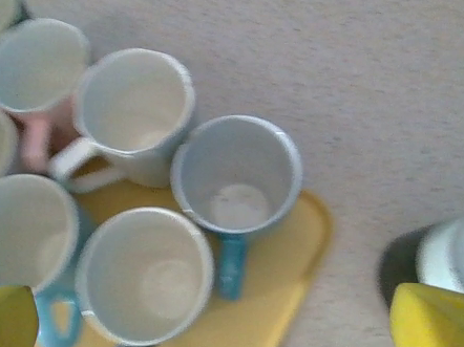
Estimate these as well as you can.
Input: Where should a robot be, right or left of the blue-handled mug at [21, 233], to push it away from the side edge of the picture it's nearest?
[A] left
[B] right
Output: [A] left
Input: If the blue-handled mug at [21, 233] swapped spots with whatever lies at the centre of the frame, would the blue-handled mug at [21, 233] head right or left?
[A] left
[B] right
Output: [B] right
